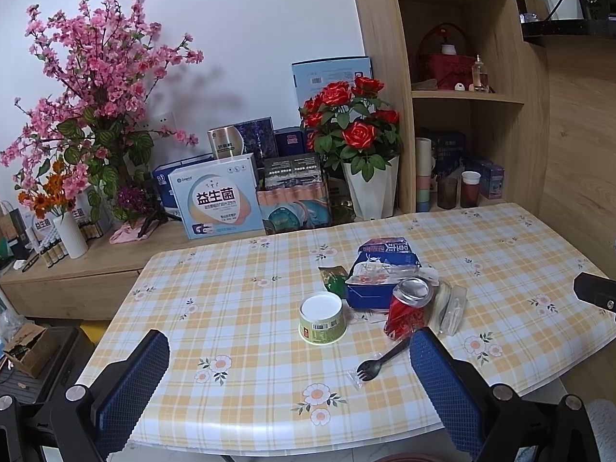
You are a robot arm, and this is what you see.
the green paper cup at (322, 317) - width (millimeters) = 73
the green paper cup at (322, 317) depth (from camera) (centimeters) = 46.1
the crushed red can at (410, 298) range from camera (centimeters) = 39.2
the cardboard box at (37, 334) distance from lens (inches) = 29.2
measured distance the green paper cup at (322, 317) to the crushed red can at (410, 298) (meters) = 0.143
